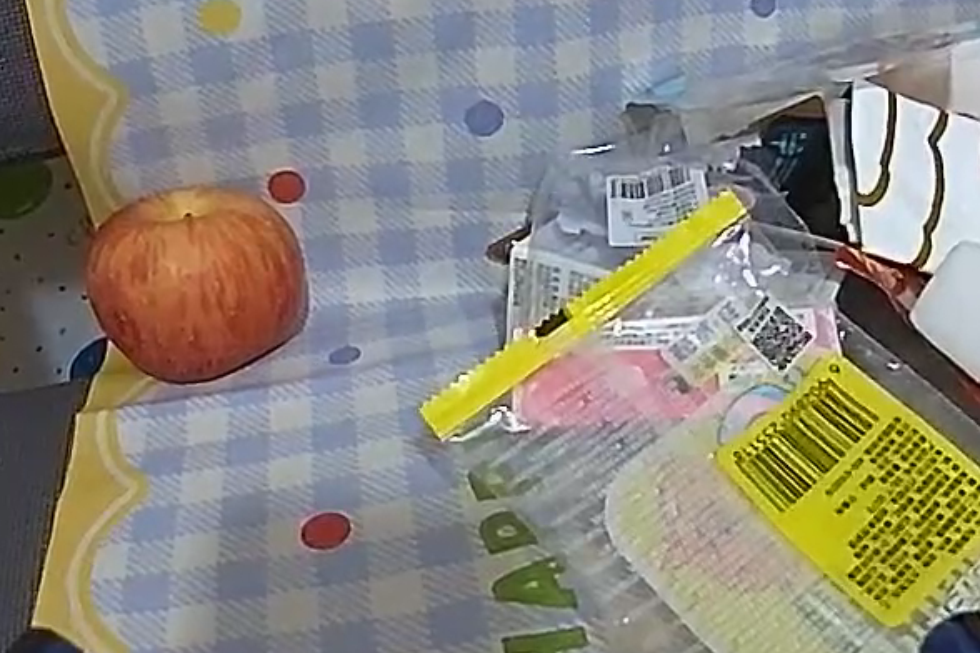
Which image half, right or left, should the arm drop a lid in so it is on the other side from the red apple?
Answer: Right.
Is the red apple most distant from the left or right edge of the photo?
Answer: Right.
